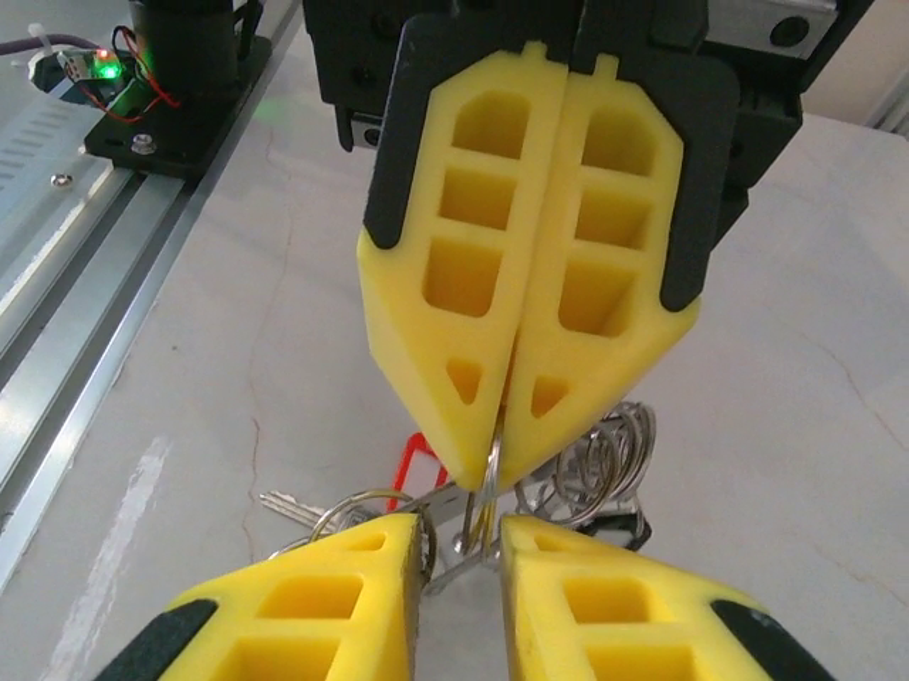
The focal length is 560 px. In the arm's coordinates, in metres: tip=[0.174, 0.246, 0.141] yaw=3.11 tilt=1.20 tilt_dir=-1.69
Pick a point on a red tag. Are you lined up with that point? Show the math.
Red tag: pixel (412, 457)
Spot straight below the gripper: (459, 539)
Offset right in the picture: about 0.010 m (measured in the arm's xy plane; from this camera angle, the point appears left of the landing spot)
Offset up in the picture: about 0.087 m
Picture right, in the arm's axes = (cos(yaw), sin(yaw)) = (cos(3.11), sin(3.11)) = (-1.000, 0.032)
Picture up, in the arm's axes = (-sin(yaw), cos(yaw)) = (-0.032, -1.000)
Move = offset right * picture right + offset up * picture up = 0.010 * (-1.000, 0.032) + 0.087 * (-0.032, -1.000) = (-0.013, -0.087) m
Target = tip + move = (0.174, 0.246) + (-0.013, -0.087) = (0.161, 0.159) m
Length of the move = sqrt((-0.013)^2 + (-0.087)^2) = 0.088 m
Lined up (within 0.02 m)? 0.088 >= 0.02, so no
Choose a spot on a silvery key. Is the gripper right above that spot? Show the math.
Silvery key: pixel (291, 504)
Spot straight below the gripper: (459, 539)
Offset right in the picture: about -0.037 m
Offset up in the picture: about 0.061 m
Picture right, in the arm's axes = (cos(yaw), sin(yaw)) = (cos(3.11), sin(3.11)) = (-1.000, 0.032)
Picture up, in the arm's axes = (-sin(yaw), cos(yaw)) = (-0.032, -1.000)
Move = offset right * picture right + offset up * picture up = -0.037 * (-1.000, 0.032) + 0.061 * (-0.032, -1.000) = (0.035, -0.062) m
Target = tip + move = (0.174, 0.246) + (0.035, -0.062) = (0.209, 0.184) m
Length of the move = sqrt(0.035^2 + (-0.062)^2) = 0.071 m
Lined up (within 0.02 m)? 0.071 >= 0.02, so no
